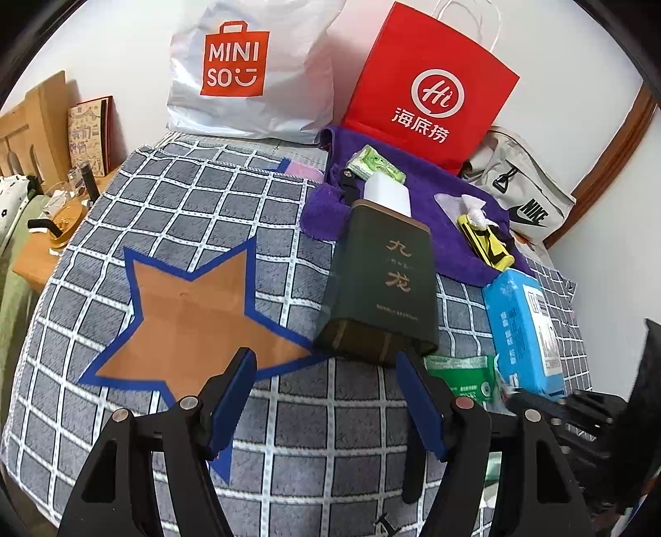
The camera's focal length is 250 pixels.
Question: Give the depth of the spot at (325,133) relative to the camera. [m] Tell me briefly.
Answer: From the viewpoint of this photo, the spot at (325,133) is 0.311 metres away.

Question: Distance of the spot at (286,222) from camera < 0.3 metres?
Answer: Yes

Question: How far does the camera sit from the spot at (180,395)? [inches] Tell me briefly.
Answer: From the viewpoint of this photo, the spot at (180,395) is 5.7 inches away.

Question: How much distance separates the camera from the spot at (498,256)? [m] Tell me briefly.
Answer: In camera coordinates, the spot at (498,256) has a depth of 0.317 metres.

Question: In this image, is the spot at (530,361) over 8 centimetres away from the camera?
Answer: Yes

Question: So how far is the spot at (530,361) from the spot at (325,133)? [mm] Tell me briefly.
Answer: From the spot at (530,361) to the spot at (325,133) it is 383 millimetres.

